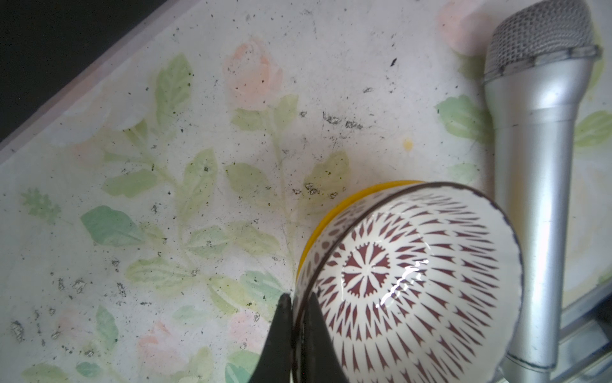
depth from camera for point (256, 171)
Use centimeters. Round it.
17 cm
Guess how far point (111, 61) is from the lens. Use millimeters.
166 mm
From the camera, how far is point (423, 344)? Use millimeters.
126 mm
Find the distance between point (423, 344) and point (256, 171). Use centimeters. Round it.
15 cm
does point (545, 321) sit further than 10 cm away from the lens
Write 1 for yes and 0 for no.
1
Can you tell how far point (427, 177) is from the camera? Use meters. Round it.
0.16 m
